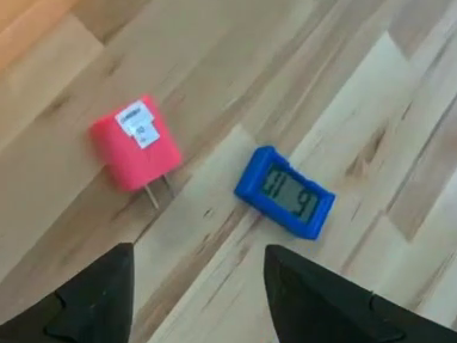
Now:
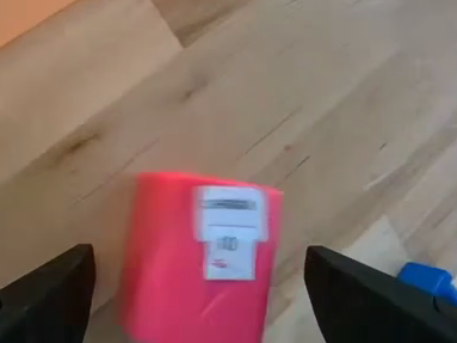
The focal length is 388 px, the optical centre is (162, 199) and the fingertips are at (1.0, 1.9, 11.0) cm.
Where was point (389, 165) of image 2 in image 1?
[237, 93]
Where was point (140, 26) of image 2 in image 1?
[78, 40]
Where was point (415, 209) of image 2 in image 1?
[258, 117]
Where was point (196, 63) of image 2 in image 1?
[113, 54]
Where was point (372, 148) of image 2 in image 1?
[224, 85]
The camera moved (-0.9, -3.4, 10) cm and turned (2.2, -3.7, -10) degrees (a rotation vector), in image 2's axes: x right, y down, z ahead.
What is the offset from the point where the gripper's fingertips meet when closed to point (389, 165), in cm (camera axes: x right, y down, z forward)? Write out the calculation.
Match in image 1: (237, 93)
Lens distortion: small
With the camera's turn undone = (237, 93) rotated by (-2.2, 3.7, 10) degrees = (279, 124)
Parallax in x = 279 - 389 = -110 px
Pixels from centre = 279 - 162 = 117 px
Depth = (focal length * move right - pixels from centre * move ahead) / parallax = (388 * (-0.9) - 117 * 10) / (-110) = (-349.2 - 1170) / (-110) = -1519.2 / (-110) = 13.8 cm
Right of the camera = (x - centre x) * depth / focal length = (389 - 162) * 13.8 / 388 = 8.1 cm
Down from the camera = (y - centre y) * depth / focal length = (165 - 199) * 13.8 / 388 = -1.2 cm
From the fingertips = (right, down, depth) - fingertips = (8.1, -1.2, 13.8) - (1.0, 1.9, 11.0) = (7.1, -3.1, 2.8) cm
Is that point where the fingertips would close? no
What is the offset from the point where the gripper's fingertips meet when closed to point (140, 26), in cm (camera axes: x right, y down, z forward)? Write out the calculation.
Match in image 1: (78, 40)
Lens distortion: small, but the parallax is too slight for a reliable depth
Depth: about 10.6 cm
Right of the camera = (x - centre x) * depth / focal length = (140 - 162) * 10.6 / 388 = -0.6 cm
Down from the camera = (y - centre y) * depth / focal length = (26 - 199) * 10.6 / 388 = -4.7 cm
From the fingertips = (right, down, depth) - fingertips = (-0.6, -4.7, 10.6) - (1.0, 1.9, 11.0) = (-1.6, -6.6, -0.4) cm
Is that point where the fingertips would close? no
